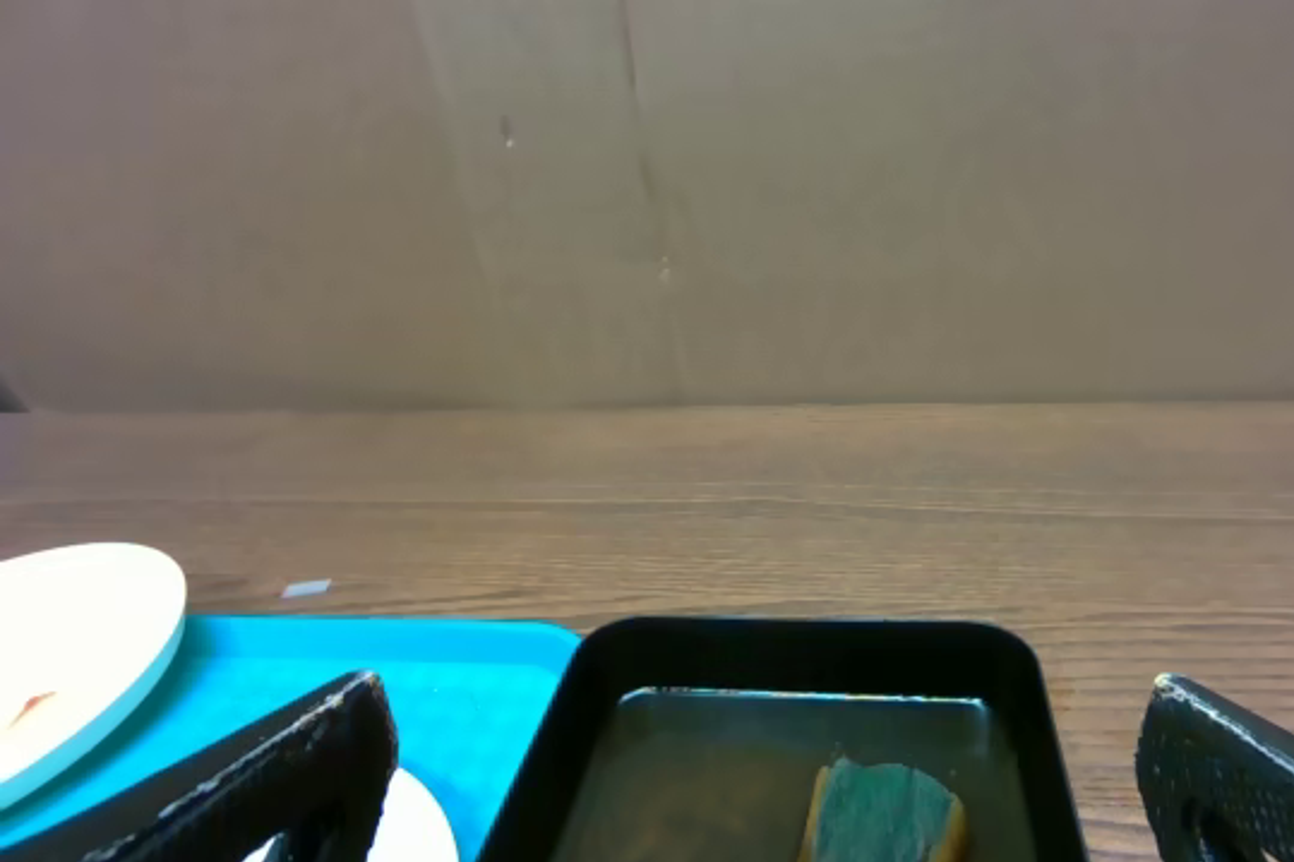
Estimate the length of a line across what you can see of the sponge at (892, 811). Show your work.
Actual size ≈ 5.1 cm
Edges: (810, 811), (963, 811)
Apparent size = 963 - 810 = 153 px
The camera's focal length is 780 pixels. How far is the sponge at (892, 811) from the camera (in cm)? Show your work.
Depth = focal length × actual size / apparent size = 780 × 5.1 / 153 = 26.0 cm
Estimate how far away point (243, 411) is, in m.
0.727
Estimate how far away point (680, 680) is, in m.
0.343
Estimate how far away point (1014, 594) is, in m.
0.396
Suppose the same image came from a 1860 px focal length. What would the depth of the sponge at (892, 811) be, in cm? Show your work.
Depth = focal length × actual size / apparent size = 1860 × 5.1 / 153 = 62.0 cm
